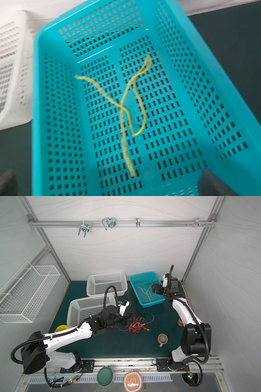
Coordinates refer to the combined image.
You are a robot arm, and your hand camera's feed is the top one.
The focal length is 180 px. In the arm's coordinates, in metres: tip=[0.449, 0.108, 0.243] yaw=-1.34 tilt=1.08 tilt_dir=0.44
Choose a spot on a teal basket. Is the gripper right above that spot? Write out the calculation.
Teal basket: pixel (247, 144)
Spot straight below the gripper: (158, 193)
Offset right in the image ≈ 0.103 m
Offset up in the image ≈ 0.034 m
Image right, in the arm's axes = (cos(yaw), sin(yaw)) = (cos(-1.34), sin(-1.34)) = (0.229, -0.973)
Image up, in the arm's axes = (-sin(yaw), cos(yaw)) = (0.973, 0.229)
Move = offset right × image right + offset up × image up = 0.103 × (0.229, -0.973) + 0.034 × (0.973, 0.229) = (0.057, -0.092) m
Target = tip + move = (0.449, 0.108) + (0.057, -0.092) = (0.506, 0.016) m
Distance to move = √(0.057² + (-0.092)²) = 0.108 m
Lined up (within 0.02 m)? 0.108 ≥ 0.02, so no
